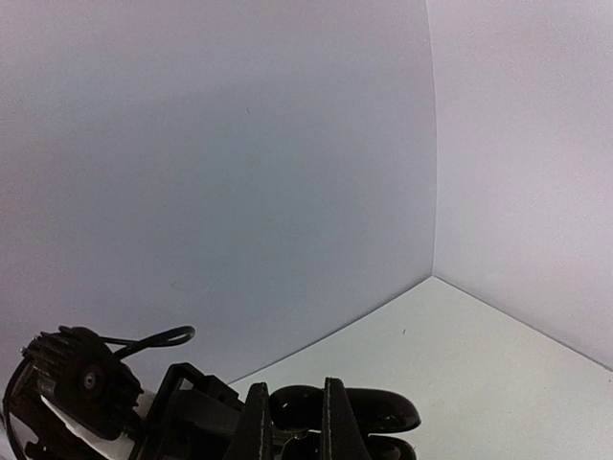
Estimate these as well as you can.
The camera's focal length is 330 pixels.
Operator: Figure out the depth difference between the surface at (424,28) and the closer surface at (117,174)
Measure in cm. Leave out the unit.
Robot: 17.8
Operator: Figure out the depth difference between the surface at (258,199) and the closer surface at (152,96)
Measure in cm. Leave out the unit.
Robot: 11.9
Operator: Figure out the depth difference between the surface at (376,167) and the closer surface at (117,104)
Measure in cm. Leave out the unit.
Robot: 23.9
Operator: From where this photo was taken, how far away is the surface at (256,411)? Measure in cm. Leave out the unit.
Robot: 7.5
